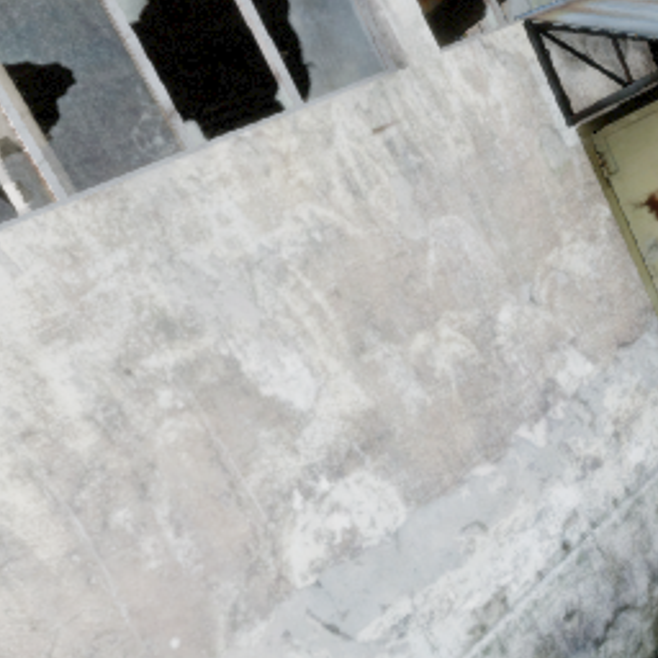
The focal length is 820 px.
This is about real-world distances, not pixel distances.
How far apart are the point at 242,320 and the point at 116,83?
668 inches

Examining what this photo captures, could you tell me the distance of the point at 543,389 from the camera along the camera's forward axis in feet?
21.7

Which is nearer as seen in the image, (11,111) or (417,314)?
(11,111)

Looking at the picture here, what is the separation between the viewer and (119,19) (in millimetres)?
5686

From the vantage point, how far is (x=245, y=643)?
5157 mm

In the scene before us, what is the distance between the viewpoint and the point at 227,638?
5112 millimetres

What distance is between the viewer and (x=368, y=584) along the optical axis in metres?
5.61

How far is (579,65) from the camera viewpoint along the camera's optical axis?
7.39 m

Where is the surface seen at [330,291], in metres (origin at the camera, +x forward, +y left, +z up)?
(5.87, -0.04, 0.23)

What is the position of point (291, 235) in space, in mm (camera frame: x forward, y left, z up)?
(5803, 224, 609)

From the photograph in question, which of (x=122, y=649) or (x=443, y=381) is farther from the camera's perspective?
(x=443, y=381)

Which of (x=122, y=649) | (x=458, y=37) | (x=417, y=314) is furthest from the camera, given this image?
(x=458, y=37)

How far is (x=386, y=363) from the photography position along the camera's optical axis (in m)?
5.98

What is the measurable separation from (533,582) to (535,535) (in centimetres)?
37

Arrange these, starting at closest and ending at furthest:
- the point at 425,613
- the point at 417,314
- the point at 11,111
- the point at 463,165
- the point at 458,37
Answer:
the point at 11,111, the point at 425,613, the point at 417,314, the point at 463,165, the point at 458,37

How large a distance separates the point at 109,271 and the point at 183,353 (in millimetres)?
651

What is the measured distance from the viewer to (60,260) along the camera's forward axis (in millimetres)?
5089

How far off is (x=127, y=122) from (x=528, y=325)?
20.1m

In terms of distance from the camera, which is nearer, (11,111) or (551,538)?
(11,111)

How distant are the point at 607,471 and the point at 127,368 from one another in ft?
13.5

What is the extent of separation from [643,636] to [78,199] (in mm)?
5654

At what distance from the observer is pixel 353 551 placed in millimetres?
5603

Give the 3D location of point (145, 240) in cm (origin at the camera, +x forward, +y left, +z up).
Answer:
(534, 110, 51)
